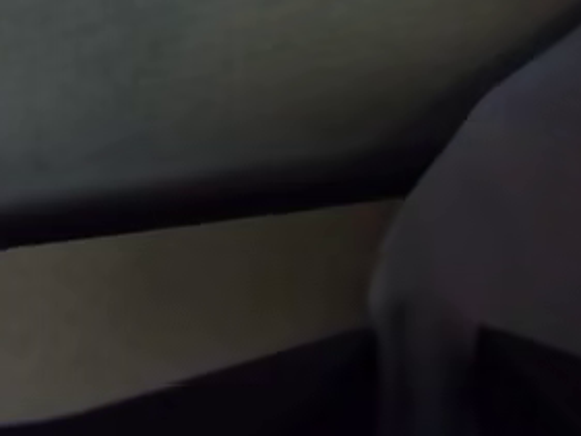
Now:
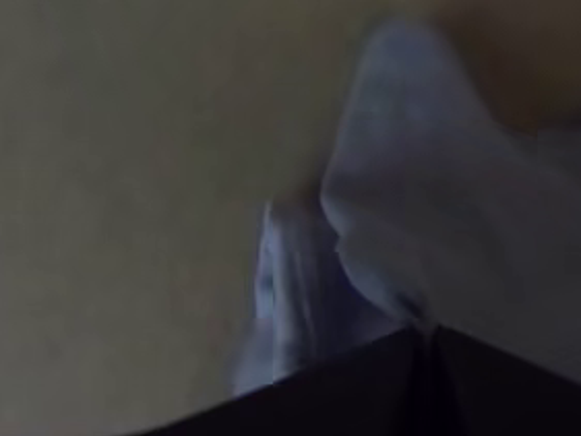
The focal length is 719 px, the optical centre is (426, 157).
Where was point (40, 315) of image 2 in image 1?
out of view
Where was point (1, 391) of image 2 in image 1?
out of view
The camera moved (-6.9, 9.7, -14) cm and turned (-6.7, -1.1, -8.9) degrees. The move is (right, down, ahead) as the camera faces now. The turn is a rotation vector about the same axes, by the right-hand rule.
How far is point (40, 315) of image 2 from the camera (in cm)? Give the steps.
In image 1: out of view, so can't triangulate
Estimated depth ≈ 19.0 cm
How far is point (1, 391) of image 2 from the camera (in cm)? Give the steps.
In image 1: out of view, so can't triangulate
Estimated depth ≈ 18.0 cm
